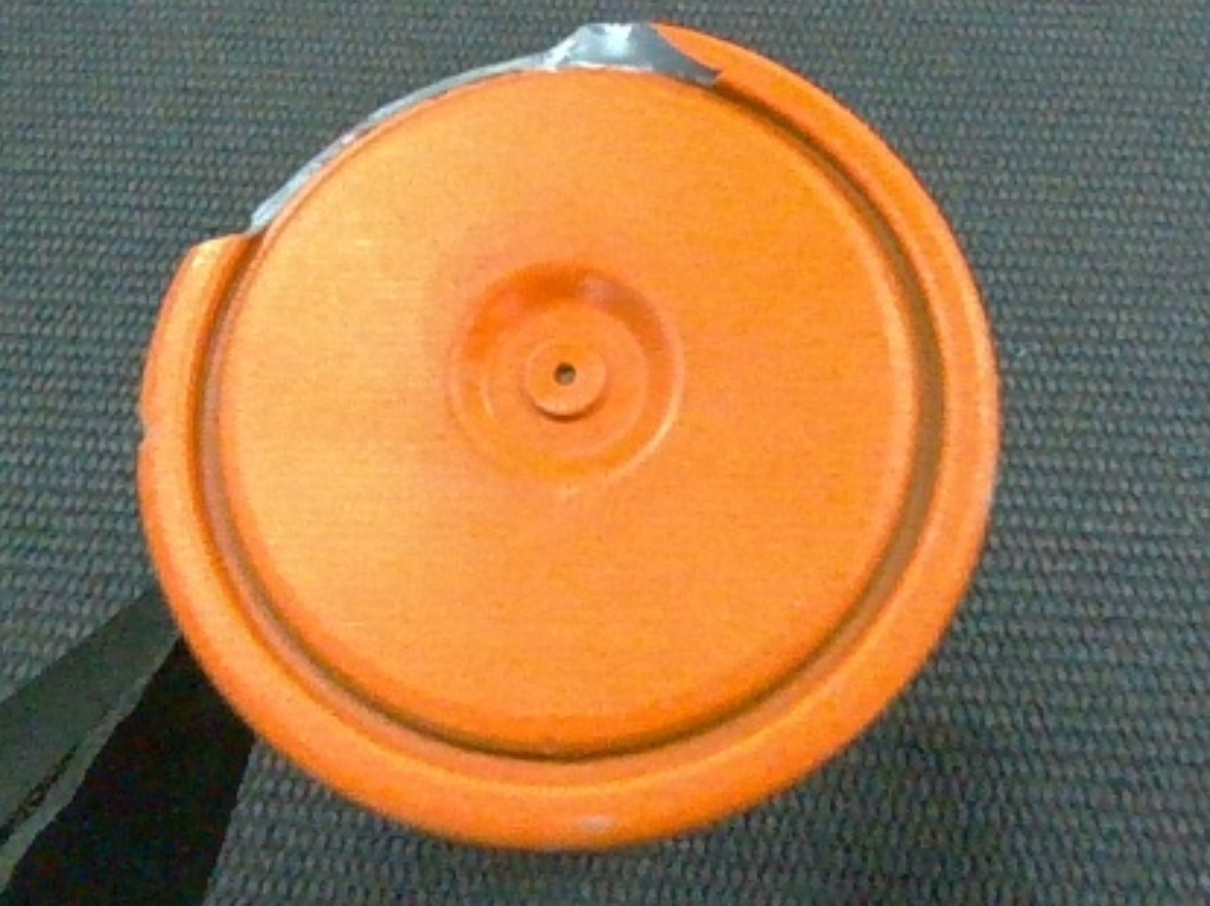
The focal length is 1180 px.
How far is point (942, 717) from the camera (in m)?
0.131
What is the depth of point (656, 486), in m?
0.068
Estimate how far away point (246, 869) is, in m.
0.125
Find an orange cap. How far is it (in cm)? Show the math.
Location: (577, 515)
Opposite edges: (234, 707), (928, 196)
Span in the image = sqrt((928 - 234)**2 + (707 - 196)**2) = 862 px
True span ~ 5.1 cm
Depth = focal length * true span / span in the image = 1180 * 5.1 / 862 = 7.0 cm
